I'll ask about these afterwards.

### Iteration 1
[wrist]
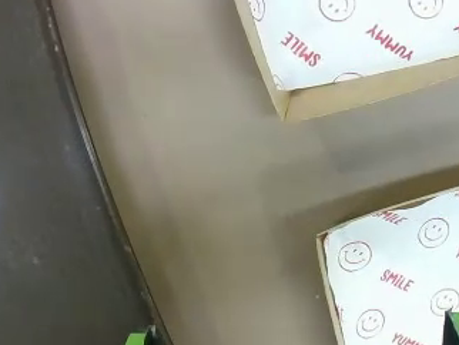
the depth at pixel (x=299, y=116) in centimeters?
22.9 cm.

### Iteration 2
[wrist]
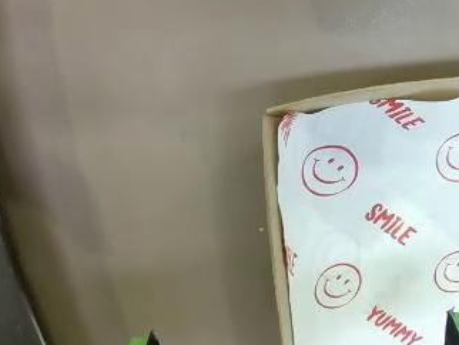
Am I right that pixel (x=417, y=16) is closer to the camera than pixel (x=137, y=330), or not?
Yes.
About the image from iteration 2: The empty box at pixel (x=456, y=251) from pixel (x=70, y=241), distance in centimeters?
14.1 cm.
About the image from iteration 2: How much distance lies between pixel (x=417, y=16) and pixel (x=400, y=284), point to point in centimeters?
9.5 cm.
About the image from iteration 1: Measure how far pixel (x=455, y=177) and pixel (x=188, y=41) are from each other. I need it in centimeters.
15.4 cm.
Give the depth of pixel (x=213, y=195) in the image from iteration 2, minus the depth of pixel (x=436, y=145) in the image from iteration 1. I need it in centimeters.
-7.6 cm.
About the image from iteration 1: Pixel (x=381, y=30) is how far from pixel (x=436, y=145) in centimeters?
6.6 cm.
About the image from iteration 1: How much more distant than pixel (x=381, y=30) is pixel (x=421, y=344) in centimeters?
3.8 cm.
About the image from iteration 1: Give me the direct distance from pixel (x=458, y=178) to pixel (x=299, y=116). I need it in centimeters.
9.5 cm.
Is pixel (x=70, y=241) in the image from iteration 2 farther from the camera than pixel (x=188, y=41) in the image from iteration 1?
No.
